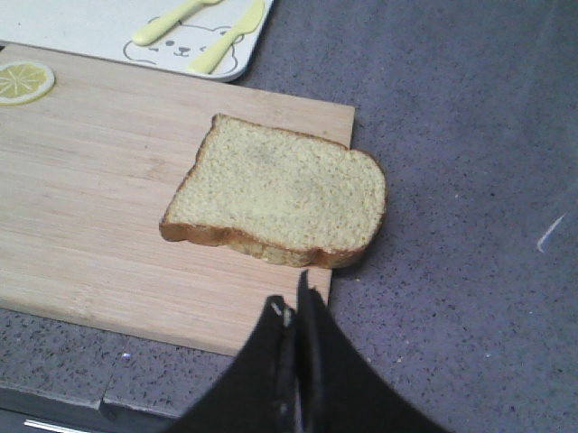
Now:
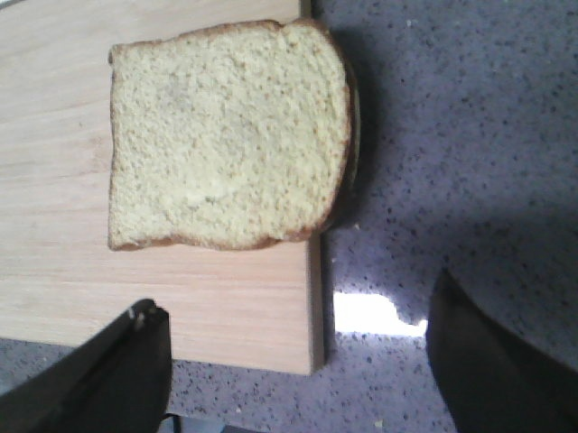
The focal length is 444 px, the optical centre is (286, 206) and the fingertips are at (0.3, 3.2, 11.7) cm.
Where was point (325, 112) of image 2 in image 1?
[370, 196]
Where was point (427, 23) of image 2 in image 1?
[414, 191]
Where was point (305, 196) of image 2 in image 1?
[351, 233]
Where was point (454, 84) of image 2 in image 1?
[427, 223]
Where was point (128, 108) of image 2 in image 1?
[218, 147]
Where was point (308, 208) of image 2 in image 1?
[351, 240]
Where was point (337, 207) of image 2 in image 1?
[367, 249]
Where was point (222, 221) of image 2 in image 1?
[281, 231]
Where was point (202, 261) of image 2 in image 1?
[234, 263]
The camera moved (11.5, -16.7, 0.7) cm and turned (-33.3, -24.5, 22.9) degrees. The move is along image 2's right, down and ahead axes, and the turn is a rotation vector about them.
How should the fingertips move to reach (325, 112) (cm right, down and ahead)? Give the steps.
Same point in image 1: (370, 196)
Lens distortion: small
With the camera's turn undone = (370, 196) rotated by (33.3, 24.5, -22.9) degrees = (572, -244)
Parallax in y = -244 - 112 = -356 px
Pixels from centre = -244 - 206 = -450 px
Depth = (focal length * move down - pixels from centre * move ahead) / parallax = (444 * (-16.7) - (-450) * 0.7) / (-356) = (-7414.8 - (-315)) / (-356) = -7099.8 / (-356) = 19.9 cm
Right of the camera = (x - centre x) * depth / focal length = (325 - 286) * 19.9 / 444 = 1.7 cm
Down from the camera = (y - centre y) * depth / focal length = (112 - 206) * 19.9 / 444 = -4.2 cm
Offset = (right, down, depth) - fingertips = (1.7, -4.2, 19.9) - (0.3, 3.2, 11.7) = (1.4, -7.4, 8.2) cm
Would closing now pinch that exact spot? no
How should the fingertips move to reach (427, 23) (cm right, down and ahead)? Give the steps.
Same point in image 1: (414, 191)
Lens distortion: small
With the camera's turn undone = (414, 191) rotated by (33.3, 24.5, -22.9) degrees = (655, -308)
Parallax in y = -308 - 23 = -331 px
Pixels from centre = -308 - 206 = -514 px
Depth = (focal length * move down - pixels from centre * move ahead) / parallax = (444 * (-16.7) - (-514) * 0.7) / (-331) = (-7414.8 - (-359.8)) / (-331) = -7055 / (-331) = 21.3 cm
Right of the camera = (x - centre x) * depth / focal length = (427 - 286) * 21.3 / 444 = 6.8 cm
Down from the camera = (y - centre y) * depth / focal length = (23 - 206) * 21.3 / 444 = -8.8 cm
Offset = (right, down, depth) - fingertips = (6.8, -8.8, 21.3) - (0.3, 3.2, 11.7) = (6.5, -12.0, 9.6) cm
Would closing now pinch that exact spot? no
